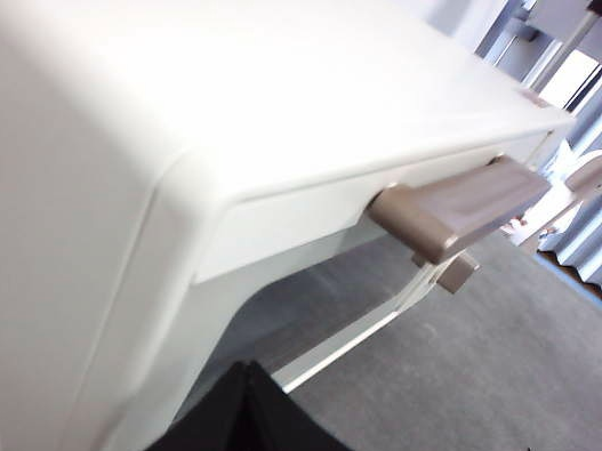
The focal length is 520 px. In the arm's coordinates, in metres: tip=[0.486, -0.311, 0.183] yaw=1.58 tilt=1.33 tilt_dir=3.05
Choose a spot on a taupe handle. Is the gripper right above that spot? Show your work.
Taupe handle: pixel (454, 210)
Where the gripper would land: below the image
Gap right in the image: about 0.057 m
Gap up in the image: about 0.065 m
Image right, in the arm's axes = (cos(yaw), sin(yaw)) = (cos(1.58), sin(1.58)) = (-0.009, 1.000)
Image up, in the arm's axes = (-sin(yaw), cos(yaw)) = (-1.000, -0.009)
Move = gap right * image right + gap up * image up = 0.057 * (-0.009, 1.000) + 0.065 * (-1.000, -0.009) = (-0.066, 0.056) m
New position = tip + move = (0.486, -0.311) + (-0.066, 0.056) = (0.420, -0.255) m
Distance to move = sqrt((-0.066)^2 + 0.056^2) = 0.087 m
Lined up (within 0.02 m)? 0.087 >= 0.02, so no
